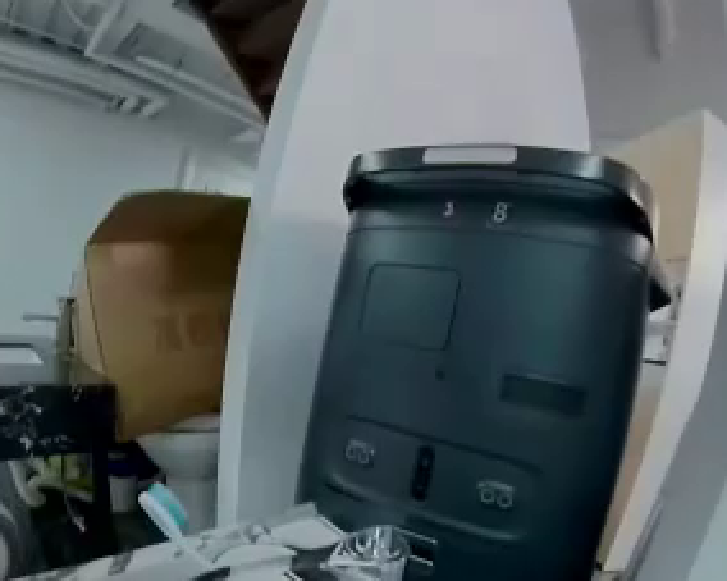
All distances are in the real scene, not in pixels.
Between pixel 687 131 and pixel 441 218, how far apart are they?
1472 millimetres

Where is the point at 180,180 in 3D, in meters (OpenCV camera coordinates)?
(-1.609, -1.034, 3.469)

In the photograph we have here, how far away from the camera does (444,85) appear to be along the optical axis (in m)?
1.274

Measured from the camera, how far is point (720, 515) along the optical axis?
134 mm

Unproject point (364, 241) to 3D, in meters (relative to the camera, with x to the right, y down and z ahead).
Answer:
(0.002, -0.082, 0.678)

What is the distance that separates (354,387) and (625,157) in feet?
5.992

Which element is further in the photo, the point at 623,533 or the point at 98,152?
the point at 98,152

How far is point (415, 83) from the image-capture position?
1.158 meters

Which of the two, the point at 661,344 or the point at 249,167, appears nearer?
the point at 661,344

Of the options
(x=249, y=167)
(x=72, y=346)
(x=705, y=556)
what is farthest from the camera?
(x=249, y=167)

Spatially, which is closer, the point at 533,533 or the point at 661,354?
the point at 533,533

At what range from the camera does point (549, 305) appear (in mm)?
503

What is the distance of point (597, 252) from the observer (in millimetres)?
496

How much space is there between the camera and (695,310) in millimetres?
1152

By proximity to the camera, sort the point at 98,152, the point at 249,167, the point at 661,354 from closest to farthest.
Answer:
the point at 661,354 → the point at 98,152 → the point at 249,167

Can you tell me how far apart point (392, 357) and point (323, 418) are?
0.176 m

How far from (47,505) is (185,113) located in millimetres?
3232

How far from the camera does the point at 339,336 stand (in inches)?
26.33

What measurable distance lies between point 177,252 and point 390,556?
3.174 feet

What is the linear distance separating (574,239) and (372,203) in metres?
0.329

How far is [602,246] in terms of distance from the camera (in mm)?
495

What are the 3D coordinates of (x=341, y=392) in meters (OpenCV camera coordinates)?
(-0.038, 0.169, 0.635)

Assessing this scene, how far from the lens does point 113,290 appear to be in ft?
2.842
